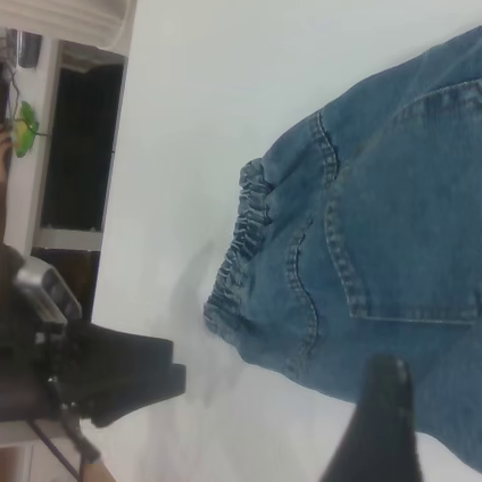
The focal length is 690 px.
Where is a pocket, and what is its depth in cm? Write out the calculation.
Position in the image: (429, 214)
Edge pixels: (394, 117), (465, 322)
Size in pixels = √((465 − 394)² + (322 − 117)²) = 217 px
Real size ≈ 12.2 cm
Distance from the camera = focal length × real size / size in pixels = 690 × 12.2 / 217 = 38.8 cm
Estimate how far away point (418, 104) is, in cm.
37.8
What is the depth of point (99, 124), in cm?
175.6
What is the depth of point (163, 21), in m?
0.74
